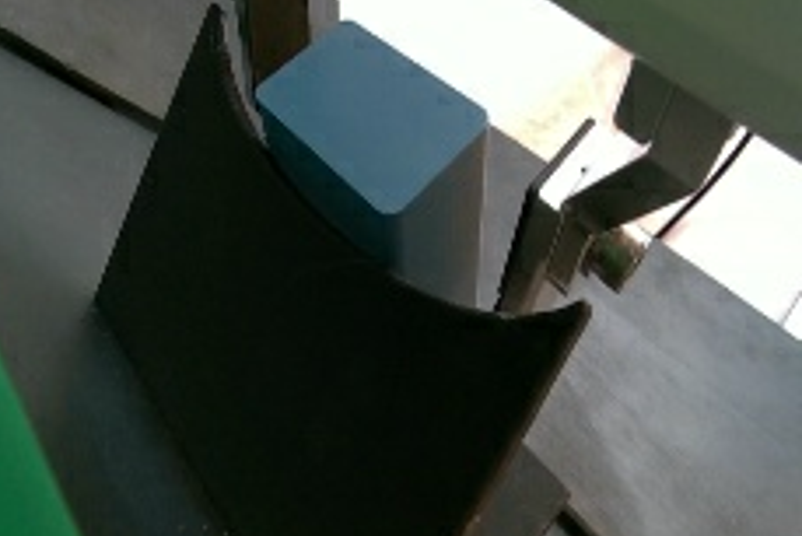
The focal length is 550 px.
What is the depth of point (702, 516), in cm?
28.9
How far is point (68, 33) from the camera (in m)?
0.333
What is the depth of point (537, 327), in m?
0.095
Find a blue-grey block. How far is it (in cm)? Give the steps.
Location: (390, 152)
Endpoints: (270, 78), (477, 216)
Apparent size = √((477 - 270)² + (216 - 78)²) = 249 px
Actual size ≈ 5.6 cm
Distance = focal length · actual size / apparent size = 550 · 5.6 / 249 = 12.4 cm
